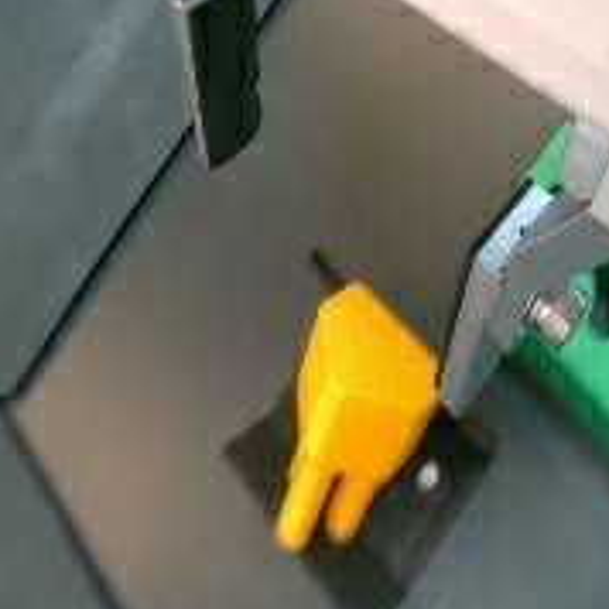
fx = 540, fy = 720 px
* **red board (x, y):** Not in the image
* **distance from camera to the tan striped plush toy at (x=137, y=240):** Not found
* **pixel of the fixture:** (x=381, y=555)
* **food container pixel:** Not found
